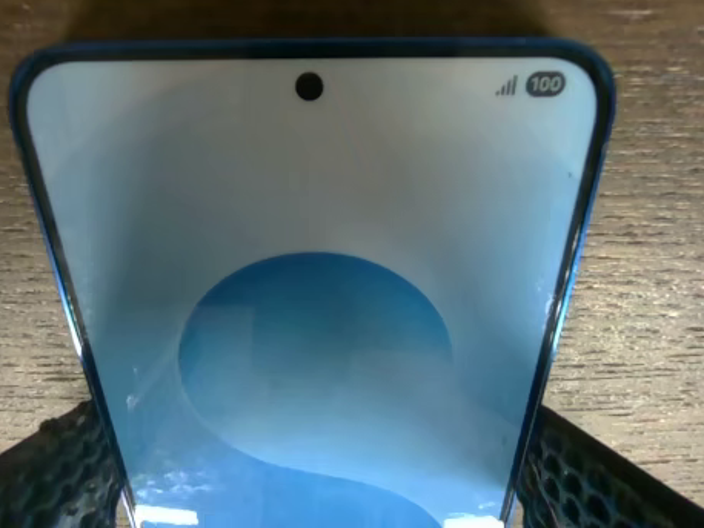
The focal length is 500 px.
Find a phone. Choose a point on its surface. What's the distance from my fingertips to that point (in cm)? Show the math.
Where the fingertips would meet: at (324, 429), depth ≈ 9.5 cm
Phone: at (314, 197), depth ≈ 6.5 cm
Ahead = object depth - fingertip depth = 6.5 - 9.5 = -3.0 cm
Right of the fingertips ≈ -0.1 cm
Down from the fingertips ≈ -4.1 cm
Distance = sqrt(ahead^2 + right^2 + down^2) = sqrt((-3.0)^2 + (-0.1)^2 + (-4.1)^2) = 5.1 cm
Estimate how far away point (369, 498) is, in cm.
9.0
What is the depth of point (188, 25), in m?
0.068
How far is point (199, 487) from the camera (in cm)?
8.8
